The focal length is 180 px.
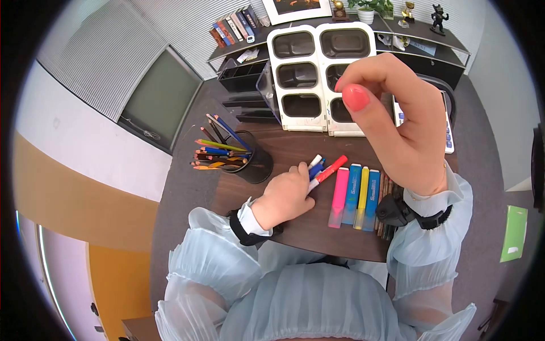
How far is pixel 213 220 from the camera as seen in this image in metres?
0.294

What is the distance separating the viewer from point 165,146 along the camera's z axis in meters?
1.569

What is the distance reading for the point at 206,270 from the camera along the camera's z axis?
225 millimetres

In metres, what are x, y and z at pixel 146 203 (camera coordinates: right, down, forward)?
(-1.311, 0.347, 1.328)

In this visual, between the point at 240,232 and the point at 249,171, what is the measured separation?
0.157m

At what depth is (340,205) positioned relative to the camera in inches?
12.31

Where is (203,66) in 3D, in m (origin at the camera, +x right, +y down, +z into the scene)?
(-0.926, -1.231, 1.700)

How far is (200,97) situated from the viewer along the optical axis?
1.760m

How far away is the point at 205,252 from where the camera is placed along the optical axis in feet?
0.778

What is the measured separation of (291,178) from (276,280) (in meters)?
0.192

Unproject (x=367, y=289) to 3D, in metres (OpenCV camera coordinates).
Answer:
(0.149, 0.206, 0.215)

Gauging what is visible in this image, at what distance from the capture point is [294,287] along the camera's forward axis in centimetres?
24.6

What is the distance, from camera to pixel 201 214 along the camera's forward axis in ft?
1.046

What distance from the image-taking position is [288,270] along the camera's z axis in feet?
1.010
